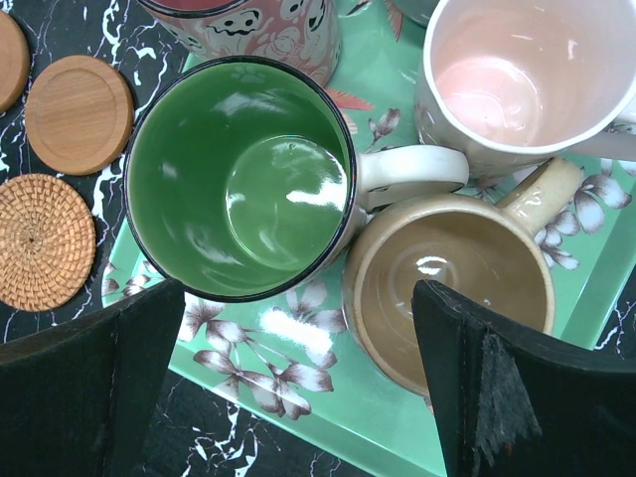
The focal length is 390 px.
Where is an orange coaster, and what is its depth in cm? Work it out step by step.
Location: (78, 114)
Opposite edges: (79, 56), (79, 174)
Apparent size = 174 - 56 = 118 px
True size: about 8.9 cm
Distance from the camera = focal length * true size / apparent size = 390 * 8.9 / 118 = 29.4 cm
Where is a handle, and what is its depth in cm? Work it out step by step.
Location: (547, 191)
Opposite edges: (527, 177), (560, 209)
Apparent size = sqrt((560 - 527)^2 + (209 - 177)^2) = 46 px
True size: about 2.0 cm
Distance from the camera = focal length * true size / apparent size = 390 * 2.0 / 46 = 17.0 cm
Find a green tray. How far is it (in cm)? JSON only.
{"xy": [339, 402], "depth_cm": 26.5}
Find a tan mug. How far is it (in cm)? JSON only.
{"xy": [473, 245], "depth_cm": 21.0}
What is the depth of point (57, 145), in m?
0.29
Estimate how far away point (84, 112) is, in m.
0.29
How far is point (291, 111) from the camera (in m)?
0.21
